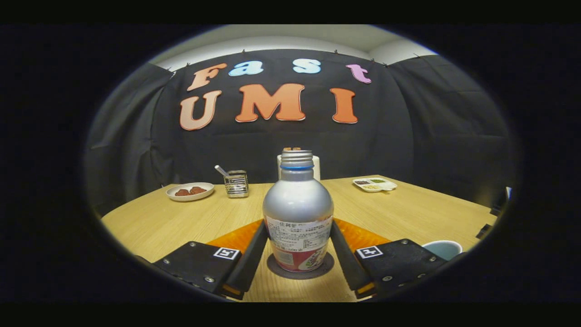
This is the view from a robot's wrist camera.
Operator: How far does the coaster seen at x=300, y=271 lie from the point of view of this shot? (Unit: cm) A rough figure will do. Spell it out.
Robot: twelve centimetres
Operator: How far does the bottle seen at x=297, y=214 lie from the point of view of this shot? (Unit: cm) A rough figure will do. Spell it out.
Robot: ten centimetres
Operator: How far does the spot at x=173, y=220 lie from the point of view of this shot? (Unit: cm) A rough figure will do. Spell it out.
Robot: twenty-seven centimetres
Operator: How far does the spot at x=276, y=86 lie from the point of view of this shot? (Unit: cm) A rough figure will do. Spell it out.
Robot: sixty-five centimetres
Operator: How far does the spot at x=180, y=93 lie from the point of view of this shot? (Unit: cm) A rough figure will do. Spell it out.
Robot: sixty centimetres
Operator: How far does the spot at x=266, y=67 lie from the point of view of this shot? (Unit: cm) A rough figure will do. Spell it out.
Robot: sixty-two centimetres
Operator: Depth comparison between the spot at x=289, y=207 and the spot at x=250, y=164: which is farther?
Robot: the spot at x=250, y=164
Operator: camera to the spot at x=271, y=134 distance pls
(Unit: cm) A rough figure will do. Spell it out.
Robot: seventy-one centimetres
